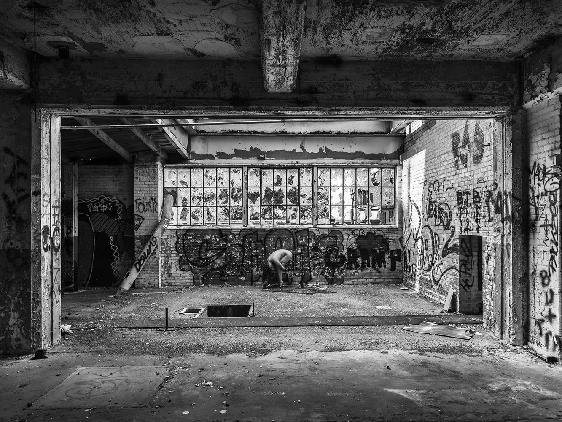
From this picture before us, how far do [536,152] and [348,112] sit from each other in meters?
2.53

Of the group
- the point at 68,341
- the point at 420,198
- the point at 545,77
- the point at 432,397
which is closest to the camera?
the point at 432,397

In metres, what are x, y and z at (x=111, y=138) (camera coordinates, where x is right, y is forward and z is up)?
(-3.81, 8.83, 1.63)

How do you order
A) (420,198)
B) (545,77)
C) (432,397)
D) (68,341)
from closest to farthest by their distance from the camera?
(432,397)
(545,77)
(68,341)
(420,198)

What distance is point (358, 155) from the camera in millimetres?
11127

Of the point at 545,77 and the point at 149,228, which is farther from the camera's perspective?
the point at 149,228

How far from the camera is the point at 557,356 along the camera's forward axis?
181 inches

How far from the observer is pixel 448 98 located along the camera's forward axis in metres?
5.24

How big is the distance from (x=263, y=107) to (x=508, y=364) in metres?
4.51

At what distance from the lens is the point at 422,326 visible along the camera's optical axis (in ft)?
20.8

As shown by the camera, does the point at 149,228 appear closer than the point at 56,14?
No

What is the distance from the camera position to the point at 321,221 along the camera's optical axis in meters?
11.1

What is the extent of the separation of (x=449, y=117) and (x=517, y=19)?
1713 mm

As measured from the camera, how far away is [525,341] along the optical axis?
17.0ft

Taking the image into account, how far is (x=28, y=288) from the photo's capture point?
5.14 metres

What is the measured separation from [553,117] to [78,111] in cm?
617

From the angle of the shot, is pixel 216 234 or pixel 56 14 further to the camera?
pixel 216 234

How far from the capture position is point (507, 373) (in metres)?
4.39

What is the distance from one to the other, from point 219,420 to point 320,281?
772cm

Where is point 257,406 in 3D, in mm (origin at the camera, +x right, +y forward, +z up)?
(-223, 3690, -1854)

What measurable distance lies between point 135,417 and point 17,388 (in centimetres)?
162

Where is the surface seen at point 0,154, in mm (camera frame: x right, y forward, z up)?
(-3648, 5144, 737)

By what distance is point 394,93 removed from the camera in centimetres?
525
